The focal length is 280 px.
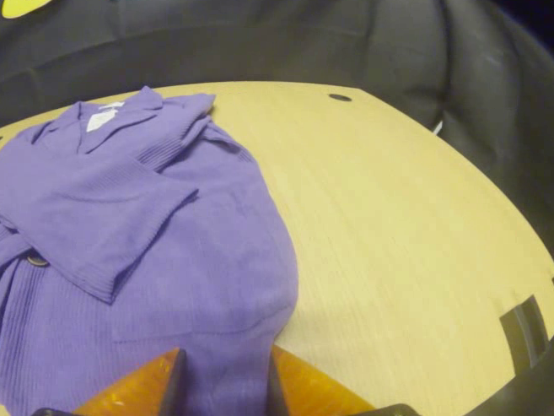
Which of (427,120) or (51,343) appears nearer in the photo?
(51,343)

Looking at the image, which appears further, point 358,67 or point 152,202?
point 358,67

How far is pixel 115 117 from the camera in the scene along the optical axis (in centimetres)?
37.9

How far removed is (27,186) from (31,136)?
0.804 feet

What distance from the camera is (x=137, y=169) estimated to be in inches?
9.30

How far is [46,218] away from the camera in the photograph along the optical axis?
17.1cm

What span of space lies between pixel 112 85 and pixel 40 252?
2.073ft

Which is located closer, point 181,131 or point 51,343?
point 51,343

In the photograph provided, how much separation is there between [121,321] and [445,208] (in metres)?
0.338

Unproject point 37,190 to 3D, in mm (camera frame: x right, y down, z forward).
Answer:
(-244, -33, 200)

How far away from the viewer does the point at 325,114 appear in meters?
0.460

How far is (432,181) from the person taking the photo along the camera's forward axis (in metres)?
0.318

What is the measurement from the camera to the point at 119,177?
0.739 feet

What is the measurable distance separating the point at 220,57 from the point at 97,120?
0.361 meters

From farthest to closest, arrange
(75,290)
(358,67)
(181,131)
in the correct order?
(358,67) > (181,131) > (75,290)

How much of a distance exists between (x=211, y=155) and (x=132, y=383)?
0.868ft

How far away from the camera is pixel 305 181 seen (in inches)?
10.91

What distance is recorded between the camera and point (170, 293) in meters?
0.152

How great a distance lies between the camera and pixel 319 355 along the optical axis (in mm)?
138

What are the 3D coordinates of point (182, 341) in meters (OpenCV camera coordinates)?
(-0.051, 0.086, 0.130)

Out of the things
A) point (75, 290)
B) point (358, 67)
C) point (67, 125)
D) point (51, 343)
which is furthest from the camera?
point (358, 67)

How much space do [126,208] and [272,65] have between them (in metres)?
0.611

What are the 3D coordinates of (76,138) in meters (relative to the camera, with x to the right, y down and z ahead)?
(-0.301, -0.138, 0.326)
